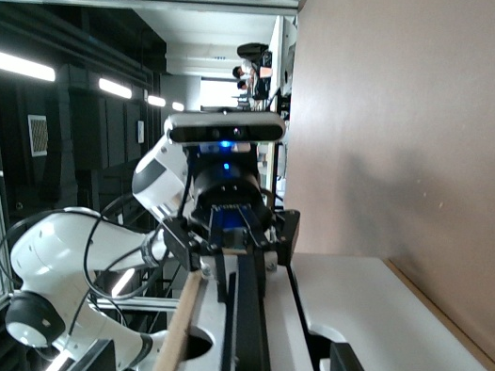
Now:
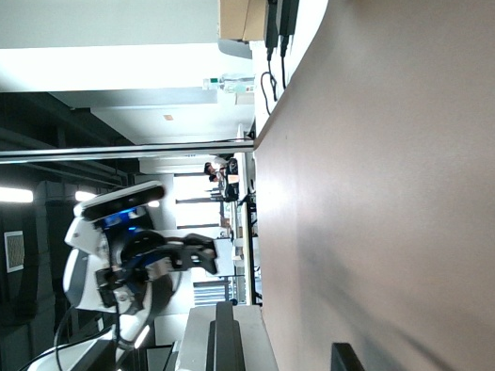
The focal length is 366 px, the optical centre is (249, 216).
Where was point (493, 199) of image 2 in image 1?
out of view
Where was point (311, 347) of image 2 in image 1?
[349, 192]
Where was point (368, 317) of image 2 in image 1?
[460, 83]
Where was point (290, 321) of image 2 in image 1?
[321, 182]
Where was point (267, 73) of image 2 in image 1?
out of view
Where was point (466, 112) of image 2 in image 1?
out of view
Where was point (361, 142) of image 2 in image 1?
out of view
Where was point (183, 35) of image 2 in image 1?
out of view
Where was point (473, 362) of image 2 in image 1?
out of view
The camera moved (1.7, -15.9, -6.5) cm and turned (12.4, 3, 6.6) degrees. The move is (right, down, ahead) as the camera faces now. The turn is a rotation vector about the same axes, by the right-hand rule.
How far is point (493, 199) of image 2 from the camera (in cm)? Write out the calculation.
In image 1: out of view, so can't triangulate
Depth by eye ~ 18.7 cm
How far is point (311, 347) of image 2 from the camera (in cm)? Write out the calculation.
In image 1: (349, 192)
Lens distortion: small
Without the rotation = (349, 192) rotated by (-12.4, -3, -6.6) degrees = (330, 261)
Shift in y = 261 - 347 = -86 px
Pixels from centre = 261 - 216 = 45 px
Depth = (focal length * move down - pixels from centre * move ahead) / shift = (366 * (-15.9) - 45 * (-6.5)) / (-86) = (-5819.4 - (-292.5)) / (-86) = -5526.9 / (-86) = 64.3 cm
